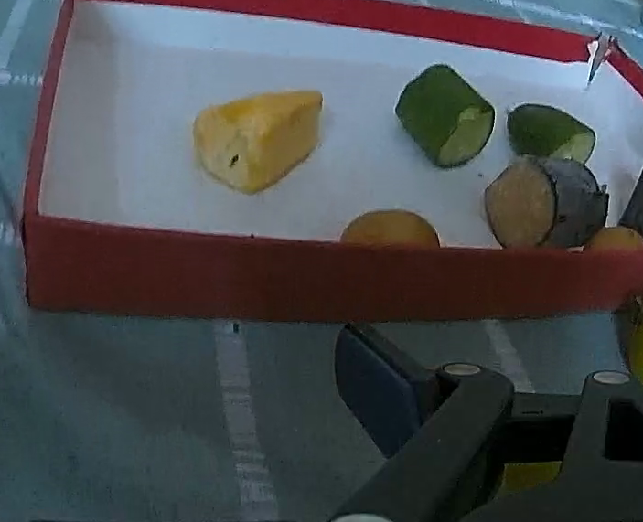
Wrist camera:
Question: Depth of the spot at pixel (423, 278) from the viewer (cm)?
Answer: roughly 19.6 cm

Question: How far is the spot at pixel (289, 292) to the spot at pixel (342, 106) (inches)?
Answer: roughly 5.5 in

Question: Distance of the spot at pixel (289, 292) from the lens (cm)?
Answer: roughly 18.9 cm

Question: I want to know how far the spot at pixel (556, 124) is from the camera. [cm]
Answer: roughly 28.9 cm

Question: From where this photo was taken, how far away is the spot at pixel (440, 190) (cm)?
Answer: roughly 27.2 cm

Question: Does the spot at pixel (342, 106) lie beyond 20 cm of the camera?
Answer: yes

